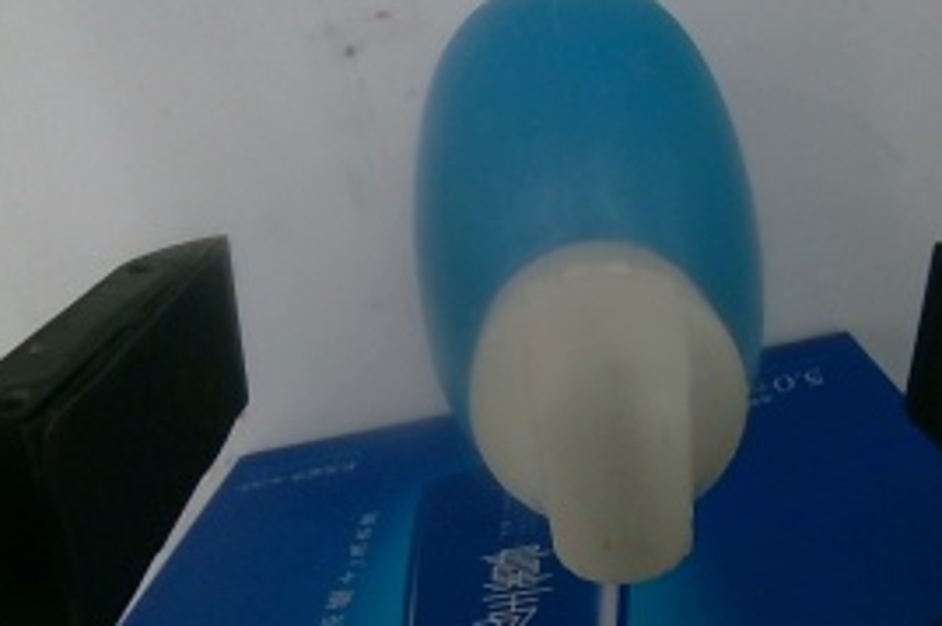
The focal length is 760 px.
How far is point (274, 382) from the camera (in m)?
0.30
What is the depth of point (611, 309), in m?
0.08
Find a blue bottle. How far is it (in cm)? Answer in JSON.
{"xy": [586, 250], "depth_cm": 9.0}
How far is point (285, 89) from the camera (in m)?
0.27
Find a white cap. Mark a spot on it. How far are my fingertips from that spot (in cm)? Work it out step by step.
Where the fingertips would meet: at (562, 272), depth ≈ 11.4 cm
White cap: at (607, 368), depth ≈ 8.1 cm
Ahead = object depth - fingertip depth = 8.1 - 11.4 = -3.3 cm
Right of the fingertips ≈ 0.2 cm
Down from the fingertips ≈ 0.8 cm
Straight-line distance = √(ahead² + right² + down²) = √((-3.3)² + 0.2² + 0.8²) = 3.4 cm
